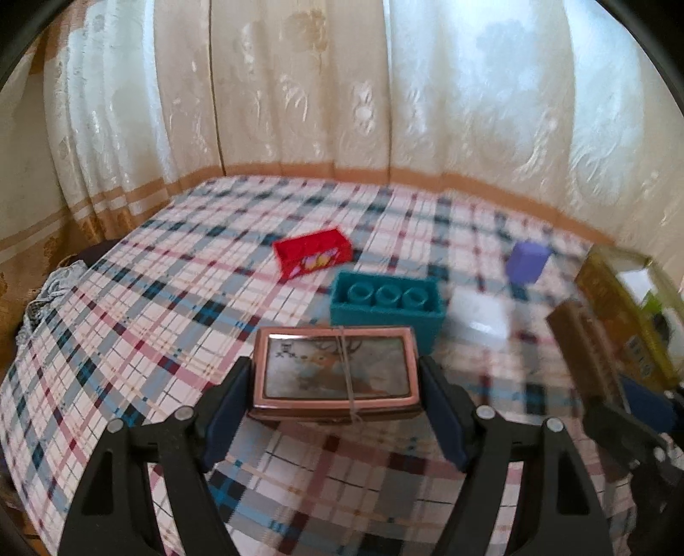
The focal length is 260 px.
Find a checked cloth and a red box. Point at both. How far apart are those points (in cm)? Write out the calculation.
Checked cloth: pixel (128, 325), depth ≈ 18.0 cm
Red box: pixel (312, 253), depth ≈ 21.0 cm
Gap across the image ≈ 17.7 cm
Depth gap = 21.0 − 18.0 = 3.0 cm
Straight-line distance = √(gap across the image² + depth gap²) = √(17.7² + 3.0²) = 18.0 cm
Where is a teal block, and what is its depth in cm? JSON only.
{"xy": [387, 305], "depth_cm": 14.3}
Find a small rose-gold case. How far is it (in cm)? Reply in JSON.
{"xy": [336, 374], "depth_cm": 10.4}
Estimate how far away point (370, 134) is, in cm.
32.1
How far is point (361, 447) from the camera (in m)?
0.120
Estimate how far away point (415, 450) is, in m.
0.117
